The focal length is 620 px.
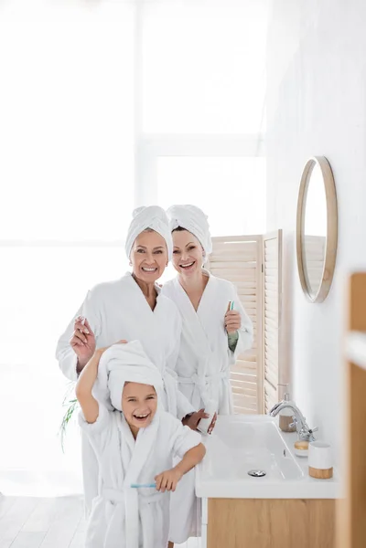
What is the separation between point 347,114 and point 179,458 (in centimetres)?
126

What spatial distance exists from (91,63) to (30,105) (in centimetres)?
46

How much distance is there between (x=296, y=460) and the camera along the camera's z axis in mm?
1929

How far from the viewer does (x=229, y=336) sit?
102 inches

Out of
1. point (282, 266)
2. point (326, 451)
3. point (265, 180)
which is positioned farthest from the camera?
point (265, 180)

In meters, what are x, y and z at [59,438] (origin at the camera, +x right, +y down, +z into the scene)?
(-0.77, 1.03, 3.88)

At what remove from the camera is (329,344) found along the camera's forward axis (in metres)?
2.00

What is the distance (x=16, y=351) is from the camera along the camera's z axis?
153 inches

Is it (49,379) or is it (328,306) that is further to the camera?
(49,379)

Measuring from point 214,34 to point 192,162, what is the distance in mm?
764

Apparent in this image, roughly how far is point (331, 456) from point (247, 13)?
2.73m

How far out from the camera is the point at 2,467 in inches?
153

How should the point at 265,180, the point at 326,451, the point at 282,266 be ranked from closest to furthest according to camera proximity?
the point at 326,451, the point at 282,266, the point at 265,180

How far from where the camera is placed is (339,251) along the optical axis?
1865 mm

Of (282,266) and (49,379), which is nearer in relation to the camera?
(282,266)

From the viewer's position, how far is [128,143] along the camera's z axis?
3834mm

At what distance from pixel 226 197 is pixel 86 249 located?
3.01 feet

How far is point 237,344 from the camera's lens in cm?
259

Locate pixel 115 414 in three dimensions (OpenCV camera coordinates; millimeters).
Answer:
(-222, 463, 2053)

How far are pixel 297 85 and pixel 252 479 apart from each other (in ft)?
5.14

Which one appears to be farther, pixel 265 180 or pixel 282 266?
pixel 265 180

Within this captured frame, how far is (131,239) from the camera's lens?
7.60 feet

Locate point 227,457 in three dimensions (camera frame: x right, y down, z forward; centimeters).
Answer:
(15, 62, 211)
